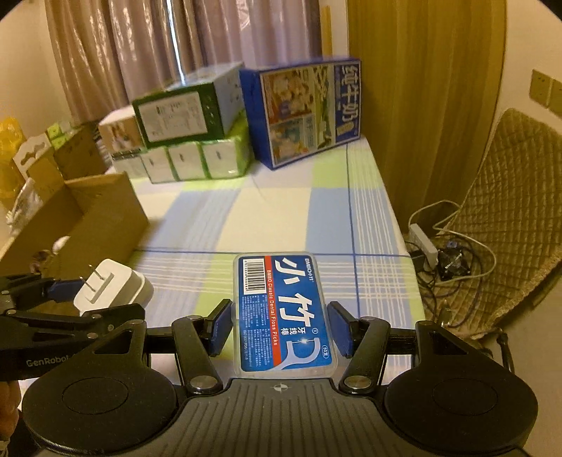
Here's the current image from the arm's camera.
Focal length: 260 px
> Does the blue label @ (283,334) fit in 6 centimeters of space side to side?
yes
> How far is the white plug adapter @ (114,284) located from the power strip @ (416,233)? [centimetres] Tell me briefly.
Best guess: 78.5 centimeters.
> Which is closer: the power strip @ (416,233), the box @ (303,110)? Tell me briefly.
The box, it seems.
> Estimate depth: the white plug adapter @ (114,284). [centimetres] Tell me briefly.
Estimated at 17.6 centimeters.
